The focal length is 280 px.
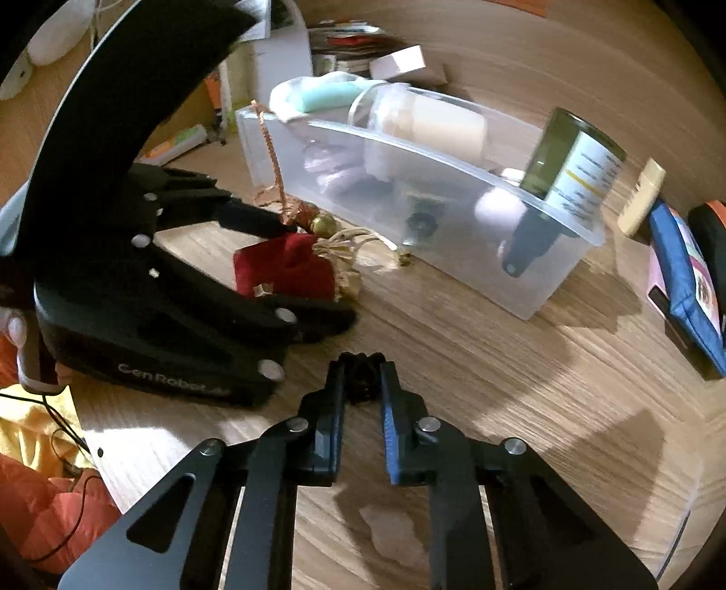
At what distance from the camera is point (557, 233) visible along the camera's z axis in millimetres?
98

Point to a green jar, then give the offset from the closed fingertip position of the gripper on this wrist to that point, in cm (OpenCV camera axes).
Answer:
[576,159], offset (8.5, -9.3, -5.5)

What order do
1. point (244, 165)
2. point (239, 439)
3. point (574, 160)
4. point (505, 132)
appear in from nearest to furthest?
1. point (574, 160)
2. point (239, 439)
3. point (505, 132)
4. point (244, 165)

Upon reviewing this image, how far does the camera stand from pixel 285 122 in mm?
144

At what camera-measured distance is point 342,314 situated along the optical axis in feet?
0.438

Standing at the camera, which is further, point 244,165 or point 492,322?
point 244,165

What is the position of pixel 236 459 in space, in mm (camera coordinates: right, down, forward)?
(-35, 45, 67)

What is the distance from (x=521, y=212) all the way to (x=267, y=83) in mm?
386

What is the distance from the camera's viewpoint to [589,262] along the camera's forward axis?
181 millimetres

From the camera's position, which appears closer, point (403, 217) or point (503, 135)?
point (403, 217)

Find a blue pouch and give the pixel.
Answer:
[685,272]

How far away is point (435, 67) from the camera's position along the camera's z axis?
9.48 inches

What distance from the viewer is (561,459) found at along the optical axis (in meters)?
0.098

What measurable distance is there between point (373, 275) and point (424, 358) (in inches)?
2.38

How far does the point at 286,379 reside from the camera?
13.0cm

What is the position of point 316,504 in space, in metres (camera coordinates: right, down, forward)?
(-0.018, 0.084, 0.094)

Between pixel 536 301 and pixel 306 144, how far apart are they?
0.171 metres

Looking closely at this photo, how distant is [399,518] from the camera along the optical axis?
90 mm

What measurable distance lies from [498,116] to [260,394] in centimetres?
27.4
